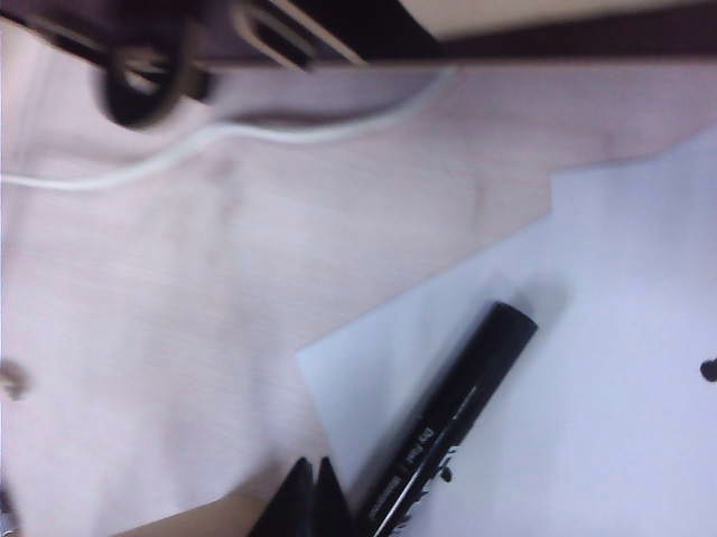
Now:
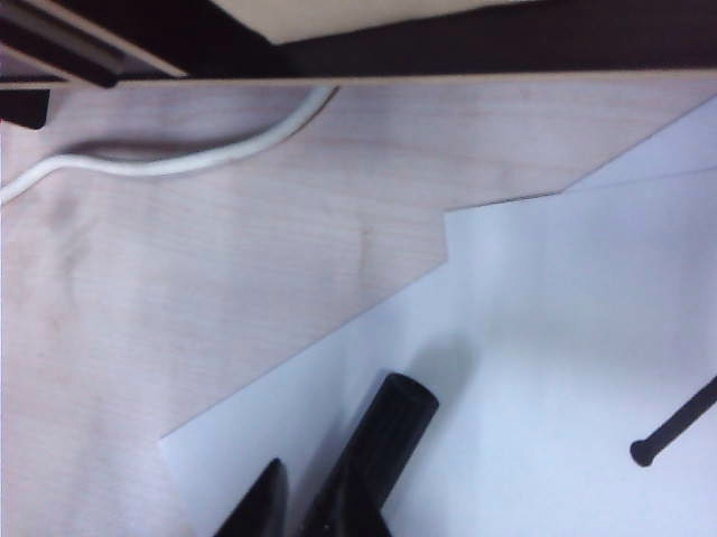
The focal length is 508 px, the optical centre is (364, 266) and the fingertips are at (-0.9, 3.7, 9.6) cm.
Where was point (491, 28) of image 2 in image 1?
[608, 28]
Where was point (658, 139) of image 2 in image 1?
out of view
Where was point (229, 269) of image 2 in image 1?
[359, 218]
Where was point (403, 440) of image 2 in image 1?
[505, 355]
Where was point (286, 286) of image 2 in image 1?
[407, 233]
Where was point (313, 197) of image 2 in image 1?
[434, 162]
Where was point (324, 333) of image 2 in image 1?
[439, 271]
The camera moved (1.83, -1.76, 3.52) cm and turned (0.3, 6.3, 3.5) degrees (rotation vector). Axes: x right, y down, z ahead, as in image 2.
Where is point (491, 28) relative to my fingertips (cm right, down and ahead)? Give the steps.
Match in image 1: (608, 28)
Lens distortion: small
Corrected for the turn = (608, 28) rotated by (-0.3, -6.3, -3.5) degrees = (528, 29)
Parallax in x = 528 - 491 = 37 px
Pixels from centre = 528 - 364 = 164 px
Depth = (focal length * move right - pixels from centre * move ahead) / parallax = (508 * 1.83 - 164 * 3.52) / 37 = (929.64 - 577.28) / 37 = 352.36 / 37 = 9.5 cm
Right of the camera = (x - centre x) * depth / focal length = (491 - 364) * 9.5 / 508 = 2.4 cm
Down from the camera = (y - centre y) * depth / focal length = (28 - 266) * 9.5 / 508 = -4.5 cm
From the fingertips = (right, down, depth) - fingertips = (2.4, -4.5, 9.5) - (-0.9, 3.7, 9.6) = (3.3, -8.2, -0.1) cm
Between the fingers? no
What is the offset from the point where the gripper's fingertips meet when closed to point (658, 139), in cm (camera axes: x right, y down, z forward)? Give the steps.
Match in image 1: out of view, so can't triangulate
Depth: about 11.7 cm
Right of the camera = (x - centre x) * depth / focal length = (658 - 364) * 11.7 / 508 = 6.8 cm
Down from the camera = (y - centre y) * depth / focal length = (139 - 266) * 11.7 / 508 = -2.9 cm
From the fingertips = (right, down, depth) - fingertips = (6.8, -2.9, 11.7) - (-0.9, 3.7, 9.6) = (7.7, -6.6, 2.1) cm
Between the fingers? no
